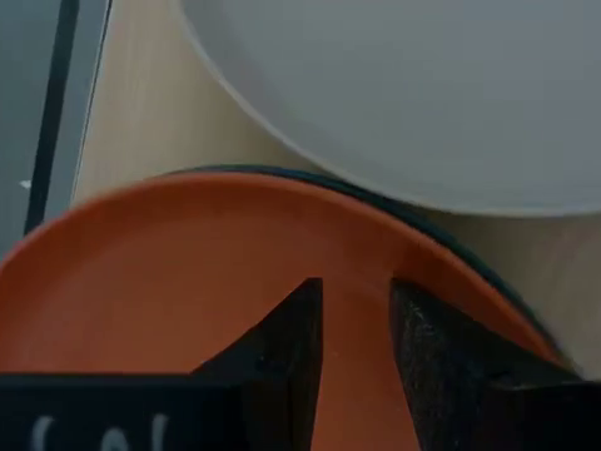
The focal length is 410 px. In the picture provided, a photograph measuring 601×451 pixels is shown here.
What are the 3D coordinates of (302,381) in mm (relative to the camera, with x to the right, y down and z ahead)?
(0, 27, 69)

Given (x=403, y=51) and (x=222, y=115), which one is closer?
(x=403, y=51)

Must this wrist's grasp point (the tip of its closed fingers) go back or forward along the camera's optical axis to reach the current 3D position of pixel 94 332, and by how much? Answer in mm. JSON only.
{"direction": "forward", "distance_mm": 31}

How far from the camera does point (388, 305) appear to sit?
0.378ft

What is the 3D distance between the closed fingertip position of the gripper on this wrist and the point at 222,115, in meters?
0.069

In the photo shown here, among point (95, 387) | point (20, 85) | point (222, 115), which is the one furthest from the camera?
point (20, 85)

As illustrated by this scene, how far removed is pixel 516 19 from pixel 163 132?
0.104 metres

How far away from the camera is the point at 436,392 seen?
7.3cm

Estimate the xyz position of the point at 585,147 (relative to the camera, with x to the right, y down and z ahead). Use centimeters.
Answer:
(6.9, -1.9, 9.3)

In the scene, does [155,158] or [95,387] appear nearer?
[95,387]

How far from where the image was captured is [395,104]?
104mm

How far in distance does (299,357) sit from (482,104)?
0.077m

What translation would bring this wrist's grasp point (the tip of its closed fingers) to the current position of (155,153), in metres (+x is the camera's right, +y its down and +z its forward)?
(-0.063, -0.043, 0.022)

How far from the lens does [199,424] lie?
0.036 m

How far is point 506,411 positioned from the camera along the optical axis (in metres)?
0.050

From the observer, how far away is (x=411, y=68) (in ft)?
0.342

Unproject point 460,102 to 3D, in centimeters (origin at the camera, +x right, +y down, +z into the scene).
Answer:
(4.1, -3.2, 10.1)

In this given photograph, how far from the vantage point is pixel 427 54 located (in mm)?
104

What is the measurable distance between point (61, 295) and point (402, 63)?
0.417 ft

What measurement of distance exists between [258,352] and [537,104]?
89mm

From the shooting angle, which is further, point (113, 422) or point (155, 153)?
point (155, 153)

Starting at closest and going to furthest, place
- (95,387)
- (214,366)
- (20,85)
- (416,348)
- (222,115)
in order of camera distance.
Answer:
1. (95,387)
2. (214,366)
3. (416,348)
4. (222,115)
5. (20,85)

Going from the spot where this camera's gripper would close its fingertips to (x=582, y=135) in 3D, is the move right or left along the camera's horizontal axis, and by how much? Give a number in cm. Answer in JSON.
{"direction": "right", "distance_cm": 5.1}

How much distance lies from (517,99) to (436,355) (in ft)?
0.223

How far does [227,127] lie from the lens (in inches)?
4.93

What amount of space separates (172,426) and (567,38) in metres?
0.116

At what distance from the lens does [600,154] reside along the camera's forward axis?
3.62 inches
